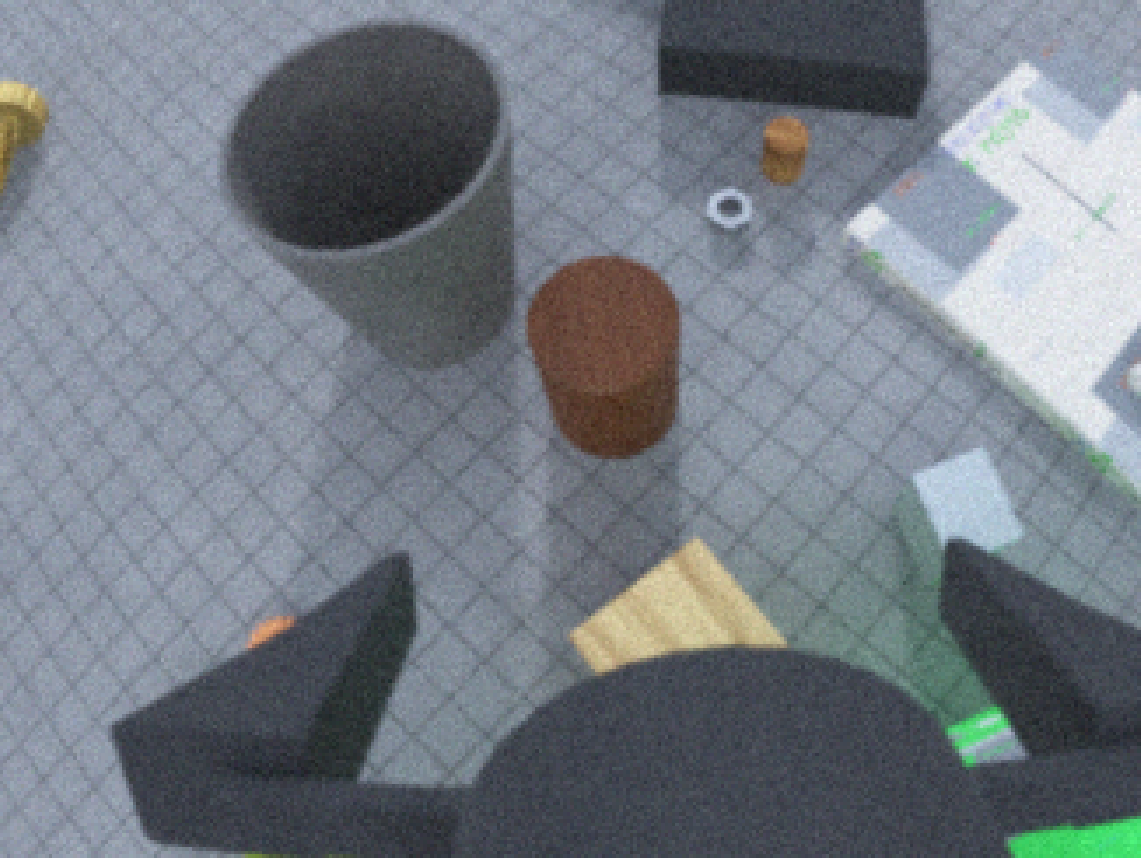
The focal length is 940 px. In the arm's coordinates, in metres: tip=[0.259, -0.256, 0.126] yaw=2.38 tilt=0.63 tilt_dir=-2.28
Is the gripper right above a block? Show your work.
Block: at (673, 614)
Spot straight below the gripper: (678, 642)
Gap right in the picture ≈ -0.001 m
Gap up in the picture ≈ 0.007 m
Picture right, in the arm's axes = (cos(yaw), sin(yaw)) = (cos(2.38), sin(2.38)) = (-0.724, 0.690)
Picture up, in the arm's axes = (-sin(yaw), cos(yaw)) = (-0.690, -0.724)
Move = gap right × picture right + gap up × picture up = -0.001 × (-0.724, 0.690) + 0.007 × (-0.690, -0.724) = (-0.004, -0.006) m
New position = tip + move = (0.259, -0.256) + (-0.004, -0.006) = (0.255, -0.262) m
Distance to move = √((-0.004)² + (-0.006)²) = 0.007 m
Lined up (within 0.02 m)? 0.007 < 0.02, so yes
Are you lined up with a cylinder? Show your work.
Cylinder: at (607, 355)
Spot straight below the gripper: (678, 642)
Gap right in the picture ≈ -0.019 m
Gap up in the picture ≈ 0.080 m
Picture right, in the arm's axes = (cos(yaw), sin(yaw)) = (cos(2.38), sin(2.38)) = (-0.724, 0.690)
Picture up, in the arm's axes = (-sin(yaw), cos(yaw)) = (-0.690, -0.724)
Move = gap right × picture right + gap up × picture up = -0.019 × (-0.724, 0.690) + 0.080 × (-0.690, -0.724) = (-0.041, -0.071) m
New position = tip + move = (0.259, -0.256) + (-0.041, -0.071) = (0.218, -0.327) m
Distance to move = √((-0.041)² + (-0.071)²) = 0.082 m
Lined up (within 0.02 m)? 0.082 ≥ 0.02, so no
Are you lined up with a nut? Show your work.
Nut: at (729, 204)
Spot straight below the gripper: (678, 642)
Gap right in the picture ≈ 0.027 m
Gap up in the picture ≈ 0.172 m
Picture right, in the arm's axes = (cos(yaw), sin(yaw)) = (cos(2.38), sin(2.38)) = (-0.724, 0.690)
Picture up, in the arm's axes = (-sin(yaw), cos(yaw)) = (-0.690, -0.724)
Move = gap right × picture right + gap up × picture up = 0.027 × (-0.724, 0.690) + 0.172 × (-0.690, -0.724) = (-0.138, -0.106) m
New position = tip + move = (0.259, -0.256) + (-0.138, -0.106) = (0.121, -0.362) m
Distance to move = √((-0.138)² + (-0.106)²) = 0.174 m
Lined up (within 0.02 m)? 0.174 ≥ 0.02, so no
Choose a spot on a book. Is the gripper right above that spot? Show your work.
Book: at (1132, 271)
Spot straight below the gripper: (678, 642)
Gap right in the picture ≈ 0.186 m
Gap up in the picture ≈ 0.135 m
Picture right, in the arm's axes = (cos(yaw), sin(yaw)) = (cos(2.38), sin(2.38)) = (-0.724, 0.690)
Picture up, in the arm's axes = (-sin(yaw), cos(yaw)) = (-0.690, -0.724)
Move = gap right × picture right + gap up × picture up = 0.186 × (-0.724, 0.690) + 0.135 × (-0.690, -0.724) = (-0.228, 0.031) m
New position = tip + move = (0.259, -0.256) + (-0.228, 0.031) = (0.031, -0.225) m
Distance to move = √((-0.228)² + 0.031²) = 0.230 m
Lined up (within 0.02 m)? 0.230 ≥ 0.02, so no
